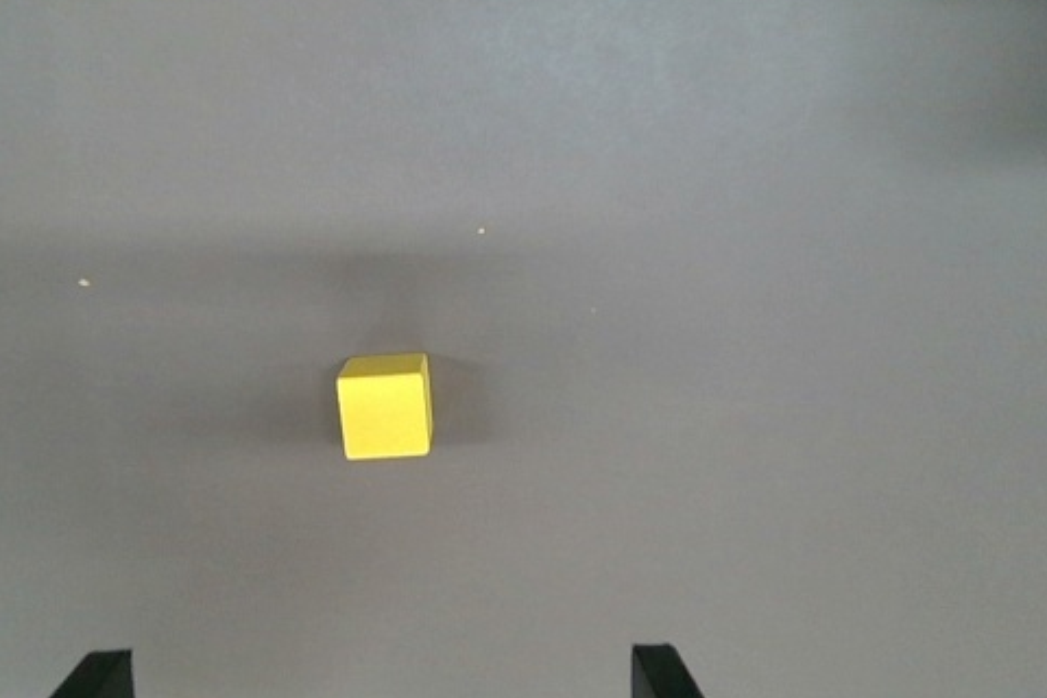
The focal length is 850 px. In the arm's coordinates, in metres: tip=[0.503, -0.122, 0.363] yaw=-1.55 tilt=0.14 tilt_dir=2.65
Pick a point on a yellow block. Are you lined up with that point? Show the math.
Yellow block: at (387, 406)
Where the gripper would land: (457, 312)
Error right in the image ≈ -0.038 m
Error up in the image ≈ -0.045 m
Image right, in the arm's axes = (cos(yaw), sin(yaw)) = (cos(-1.55), sin(-1.55)) = (0.021, -1.000)
Image up, in the arm's axes = (-sin(yaw), cos(yaw)) = (1.000, 0.021)
Move = error right × image right + error up × image up = -0.038 × (0.021, -1.000) + (-0.045) × (1.000, 0.021) = (-0.046, 0.037) m
Target = tip + move = (0.503, -0.122) + (-0.046, 0.037) = (0.457, -0.085) m
Length of the move = √((-0.046)² + 0.037²) = 0.059 m
Lined up (within 0.02 m)? 0.059 ≥ 0.02, so no
